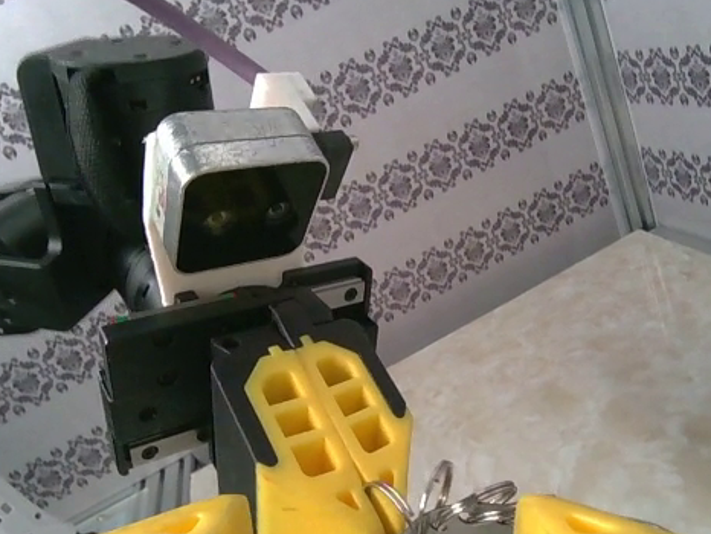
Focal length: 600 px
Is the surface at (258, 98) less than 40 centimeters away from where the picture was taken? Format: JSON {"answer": true}
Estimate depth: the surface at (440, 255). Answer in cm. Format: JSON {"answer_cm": 83.8}
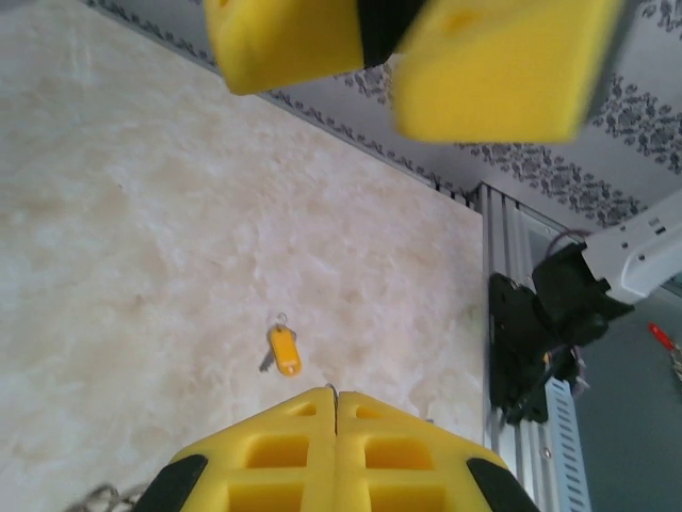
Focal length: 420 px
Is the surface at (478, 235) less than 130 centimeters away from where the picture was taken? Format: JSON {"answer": true}
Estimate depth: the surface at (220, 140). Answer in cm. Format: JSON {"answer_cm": 53.6}
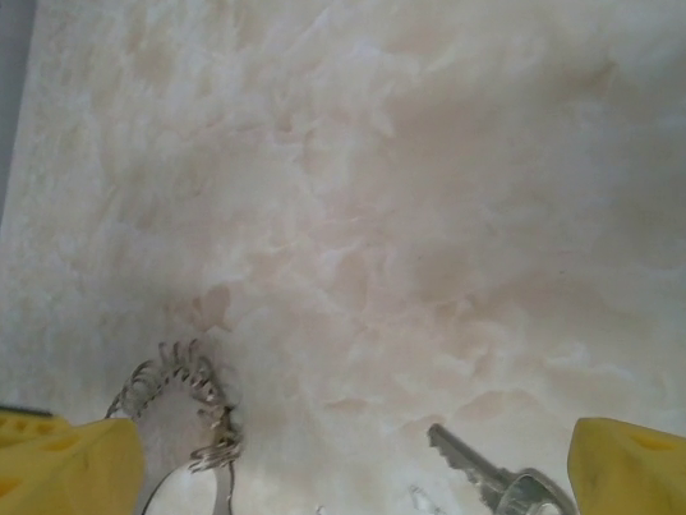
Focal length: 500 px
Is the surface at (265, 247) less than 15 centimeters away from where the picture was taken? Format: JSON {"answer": false}
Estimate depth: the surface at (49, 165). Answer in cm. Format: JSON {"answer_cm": 54.4}
